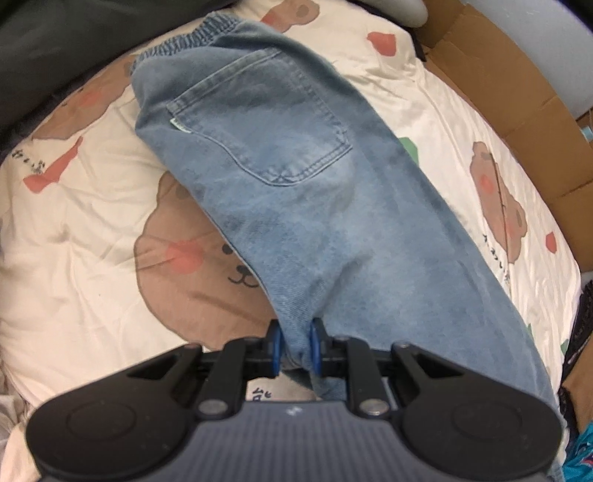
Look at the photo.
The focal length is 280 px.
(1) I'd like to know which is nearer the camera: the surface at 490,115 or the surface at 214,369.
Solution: The surface at 214,369
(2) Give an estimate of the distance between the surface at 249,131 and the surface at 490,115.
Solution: 66.8 cm
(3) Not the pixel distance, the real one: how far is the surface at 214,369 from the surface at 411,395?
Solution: 6.0 cm
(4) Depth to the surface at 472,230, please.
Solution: 33.4 cm
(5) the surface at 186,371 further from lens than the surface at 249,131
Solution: Nope
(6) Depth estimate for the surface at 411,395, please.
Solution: 7.0 cm
